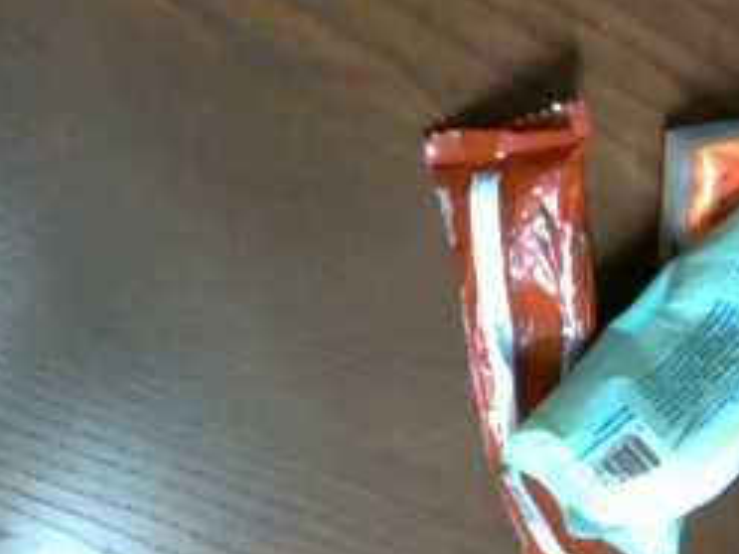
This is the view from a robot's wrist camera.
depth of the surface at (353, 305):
33.3 cm
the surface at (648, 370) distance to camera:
30.9 cm
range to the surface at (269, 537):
35.0 cm
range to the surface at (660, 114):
33.9 cm
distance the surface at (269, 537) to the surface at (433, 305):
10.4 cm
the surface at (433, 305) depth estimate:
33.9 cm
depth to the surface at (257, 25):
30.2 cm
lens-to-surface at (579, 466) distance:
30.4 cm
